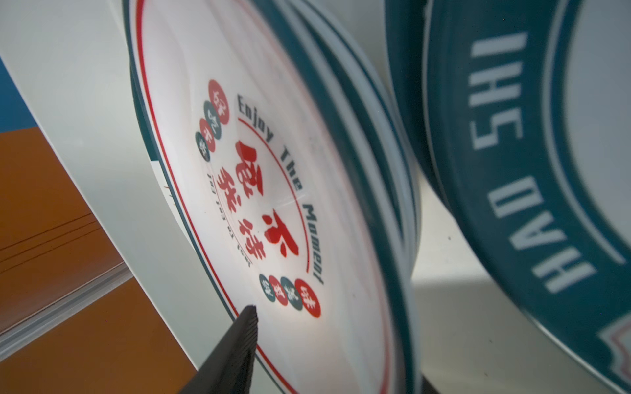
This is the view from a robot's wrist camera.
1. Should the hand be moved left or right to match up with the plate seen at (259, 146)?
Left
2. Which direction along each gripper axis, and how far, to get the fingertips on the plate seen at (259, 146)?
2.0 cm left, 5.9 cm up, 3.5 cm forward
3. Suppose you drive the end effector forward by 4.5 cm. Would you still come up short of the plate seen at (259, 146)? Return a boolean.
False
